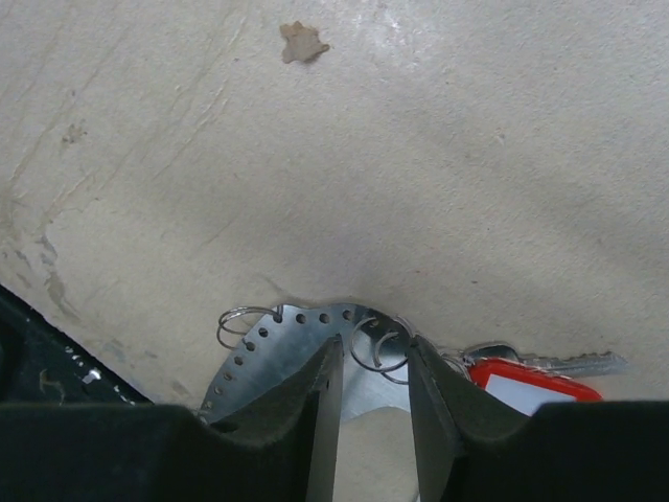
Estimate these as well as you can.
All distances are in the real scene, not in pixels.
the spot at (x=666, y=273) / the spot at (x=608, y=247) distance: 0.7 inches.
farther-by the spot at (x=454, y=151) vs the spot at (x=272, y=458): 3.4 inches.
the spot at (x=653, y=228) depth (from camera): 5.0 inches.
the spot at (x=326, y=168) depth estimate: 6.3 inches.
the spot at (x=409, y=237) to the spot at (x=653, y=228) straight line: 3.0 inches.
